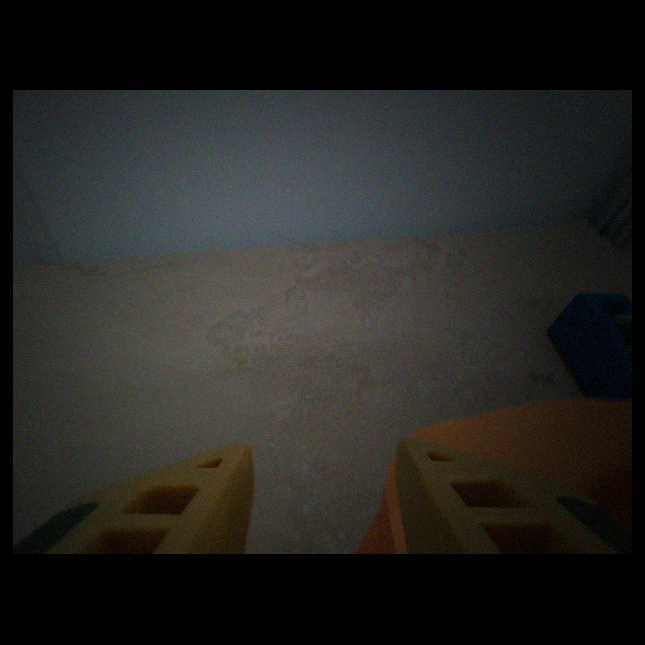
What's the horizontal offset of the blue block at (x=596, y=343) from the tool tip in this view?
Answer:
11.2 inches to the right
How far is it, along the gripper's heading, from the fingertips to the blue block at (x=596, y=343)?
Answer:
10.5 inches
